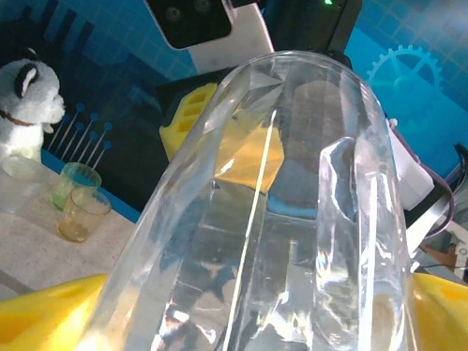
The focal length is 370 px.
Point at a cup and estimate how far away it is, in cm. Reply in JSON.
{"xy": [20, 179], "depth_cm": 58.3}
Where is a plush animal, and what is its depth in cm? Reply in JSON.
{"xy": [5, 124], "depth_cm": 61.7}
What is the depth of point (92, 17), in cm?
75.2
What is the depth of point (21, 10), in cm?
76.0
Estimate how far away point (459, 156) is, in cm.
68.1
